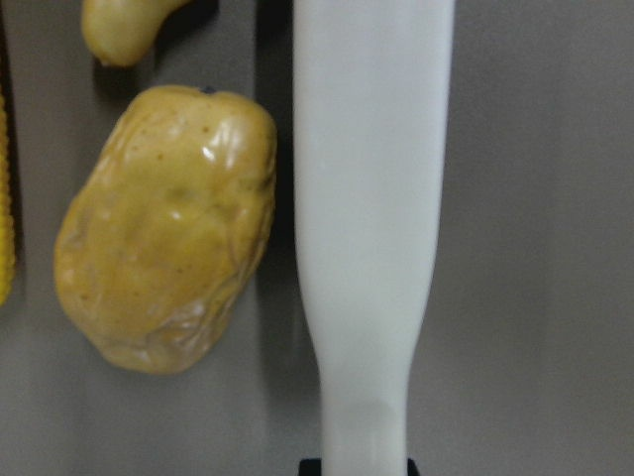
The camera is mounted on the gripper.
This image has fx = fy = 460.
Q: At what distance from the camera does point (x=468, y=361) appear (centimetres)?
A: Close to 19.0 centimeters.
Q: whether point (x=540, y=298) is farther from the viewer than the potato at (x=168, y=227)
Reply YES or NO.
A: YES
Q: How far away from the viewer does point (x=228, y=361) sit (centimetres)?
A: Point (x=228, y=361) sits about 18.6 centimeters away.
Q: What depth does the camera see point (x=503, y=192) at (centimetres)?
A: Looks like 17.4 centimeters.
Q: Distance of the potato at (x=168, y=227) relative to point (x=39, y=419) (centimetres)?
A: I get 12.9 centimeters.
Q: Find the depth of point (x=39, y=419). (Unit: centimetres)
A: About 18.9 centimeters from the camera.
